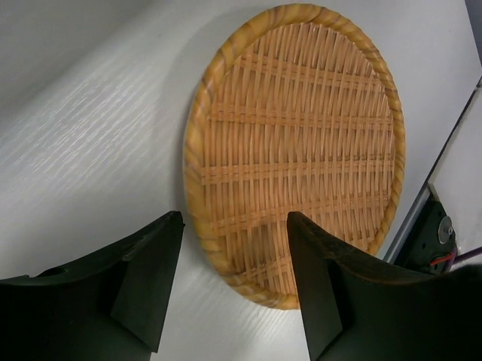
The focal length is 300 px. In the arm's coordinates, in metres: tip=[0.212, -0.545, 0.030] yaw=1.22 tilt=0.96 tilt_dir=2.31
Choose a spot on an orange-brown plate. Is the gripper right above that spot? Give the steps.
Orange-brown plate: at (301, 150)
Where the gripper would land: (231, 216)
Error right in the picture ~ 0.047 m
Error up in the picture ~ 0.034 m
Picture right, in the arm's axes = (cos(yaw), sin(yaw)) = (cos(1.22), sin(1.22)) = (0.344, 0.939)
Picture up, in the arm's axes = (-sin(yaw), cos(yaw)) = (-0.939, 0.344)
Move = error right * picture right + error up * picture up = 0.047 * (0.344, 0.939) + 0.034 * (-0.939, 0.344) = (-0.016, 0.056) m
Target = tip + move = (0.212, -0.545) + (-0.016, 0.056) = (0.196, -0.489) m
Distance to move = sqrt((-0.016)**2 + 0.056**2) = 0.058 m
Lined up (within 0.02 m)? 0.058 >= 0.02, so no
